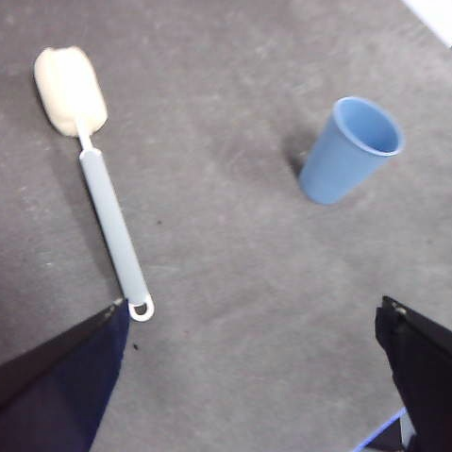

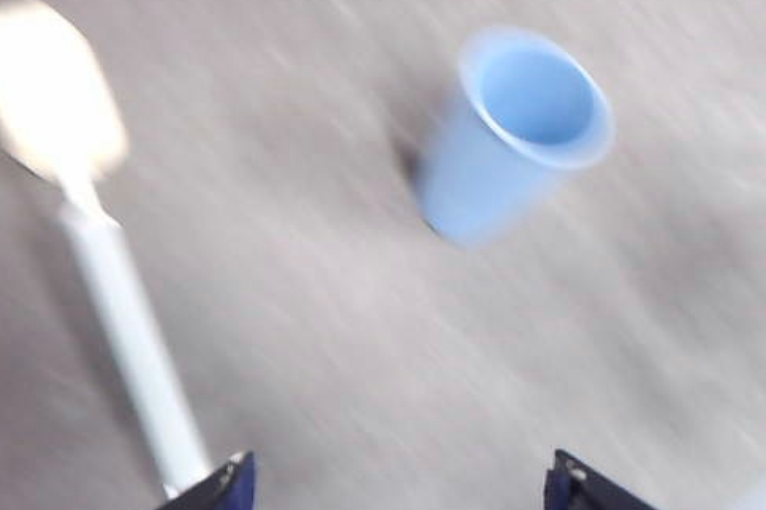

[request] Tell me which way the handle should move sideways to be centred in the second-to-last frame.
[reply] right
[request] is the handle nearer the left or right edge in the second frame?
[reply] left
